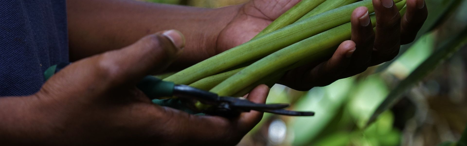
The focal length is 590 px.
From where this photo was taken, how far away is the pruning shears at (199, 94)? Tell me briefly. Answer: 16.1 inches.
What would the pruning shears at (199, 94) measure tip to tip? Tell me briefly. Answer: I'd say 7.6 inches.
